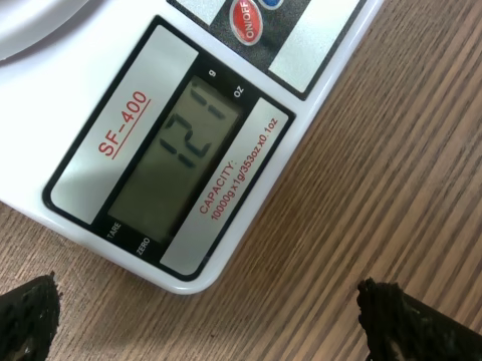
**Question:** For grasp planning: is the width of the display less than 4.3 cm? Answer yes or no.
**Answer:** yes

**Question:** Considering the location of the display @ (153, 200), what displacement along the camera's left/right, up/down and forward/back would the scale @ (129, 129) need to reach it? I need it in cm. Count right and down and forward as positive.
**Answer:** 0.7, 2.2, 0.3

